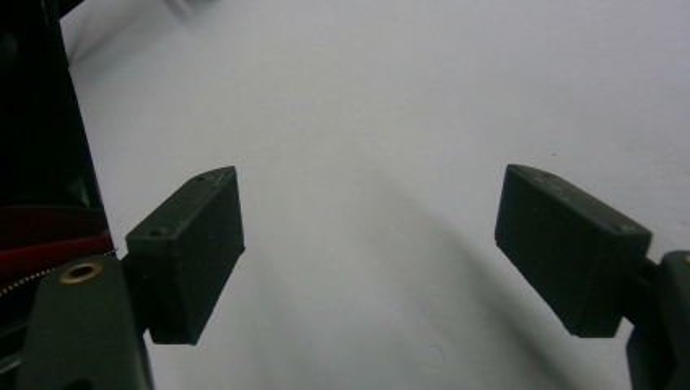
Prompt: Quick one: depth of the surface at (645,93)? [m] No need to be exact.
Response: 0.14m

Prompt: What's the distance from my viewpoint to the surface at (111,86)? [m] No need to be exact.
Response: 0.31m

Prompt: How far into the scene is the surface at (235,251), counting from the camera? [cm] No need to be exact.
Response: 10cm

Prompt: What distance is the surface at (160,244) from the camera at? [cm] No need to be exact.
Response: 7cm

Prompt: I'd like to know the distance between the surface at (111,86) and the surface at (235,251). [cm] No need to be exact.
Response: 29cm

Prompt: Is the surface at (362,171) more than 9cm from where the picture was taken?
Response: Yes

